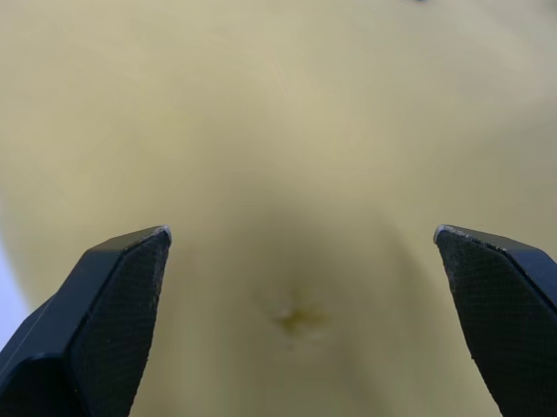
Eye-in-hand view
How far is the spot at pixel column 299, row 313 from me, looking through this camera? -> Approximately 115mm
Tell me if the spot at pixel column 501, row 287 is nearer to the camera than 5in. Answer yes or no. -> Yes
